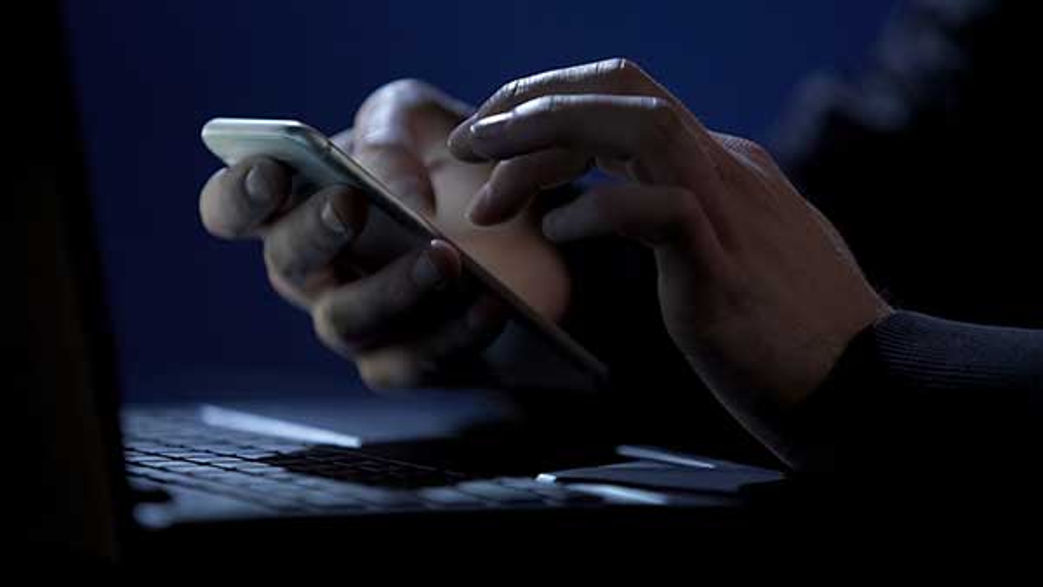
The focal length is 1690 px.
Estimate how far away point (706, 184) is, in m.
0.71
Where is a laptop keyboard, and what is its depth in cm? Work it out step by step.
Pixel: (308, 473)
Opposite edges: (124, 448), (597, 501)
Span in the image = sqrt((597 - 124)^2 + (501 - 448)^2) = 476 px
True span ≈ 17.0 cm
Distance = focal length * true span / span in the image = 1690 * 17.0 / 476 = 60.4 cm
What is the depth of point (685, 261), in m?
0.69
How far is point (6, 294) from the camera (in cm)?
49.3
